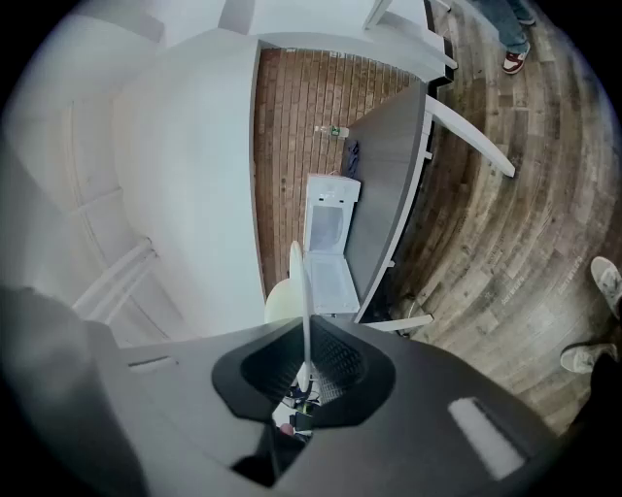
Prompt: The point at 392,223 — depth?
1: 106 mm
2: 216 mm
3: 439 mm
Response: 3

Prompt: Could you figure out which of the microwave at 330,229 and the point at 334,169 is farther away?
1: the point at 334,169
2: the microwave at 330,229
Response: 1

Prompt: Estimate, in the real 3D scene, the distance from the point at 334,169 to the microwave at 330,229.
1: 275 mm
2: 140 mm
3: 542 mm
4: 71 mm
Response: 3

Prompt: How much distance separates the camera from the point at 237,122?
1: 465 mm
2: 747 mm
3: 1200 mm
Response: 2

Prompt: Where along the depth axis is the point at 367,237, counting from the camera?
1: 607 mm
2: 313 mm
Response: 1

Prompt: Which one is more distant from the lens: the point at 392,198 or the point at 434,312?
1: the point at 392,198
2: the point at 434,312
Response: 2

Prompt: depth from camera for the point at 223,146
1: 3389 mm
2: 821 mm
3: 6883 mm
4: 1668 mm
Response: 2

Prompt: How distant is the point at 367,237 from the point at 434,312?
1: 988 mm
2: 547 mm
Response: 1

